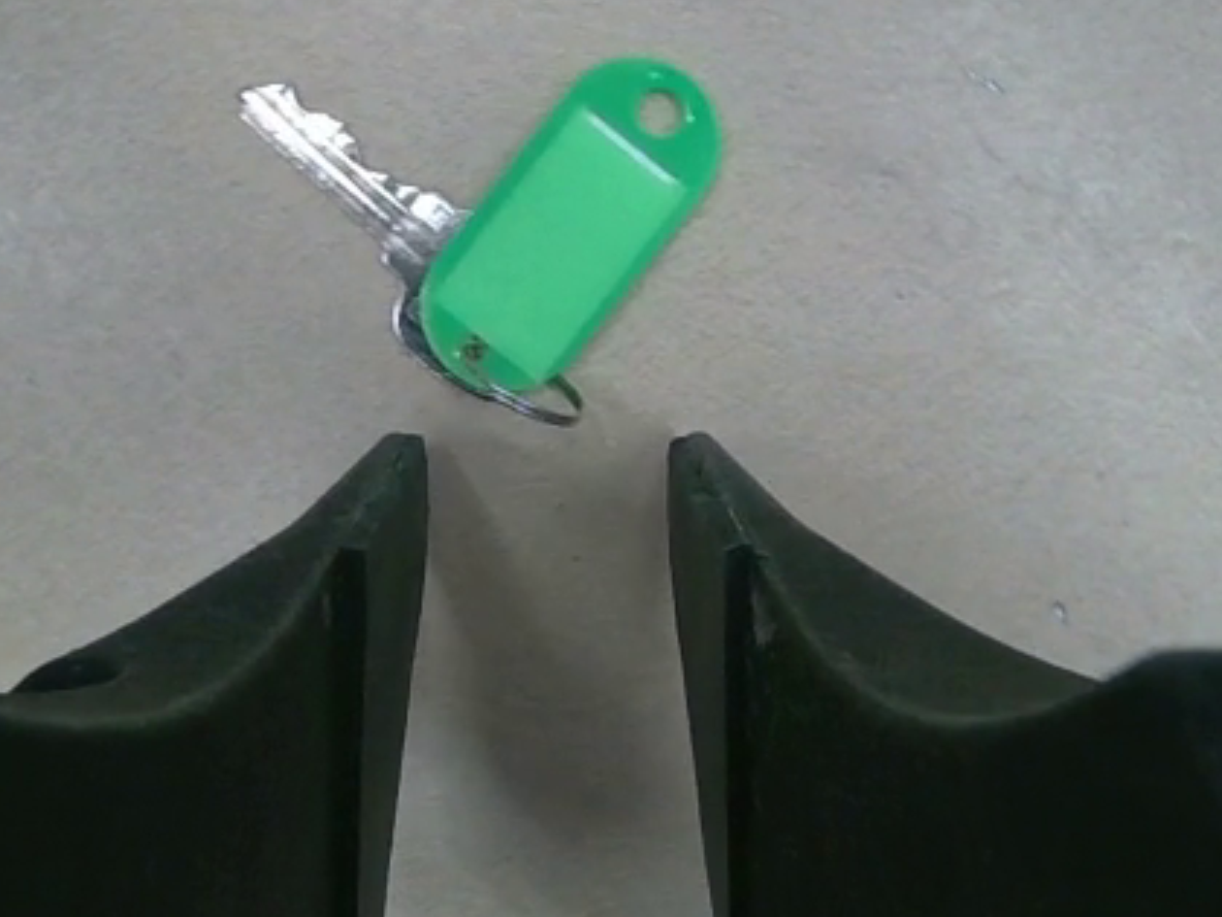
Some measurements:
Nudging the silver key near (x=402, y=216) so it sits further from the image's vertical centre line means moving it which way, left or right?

left

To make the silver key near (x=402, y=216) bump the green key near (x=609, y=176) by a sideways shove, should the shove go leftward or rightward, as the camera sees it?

rightward

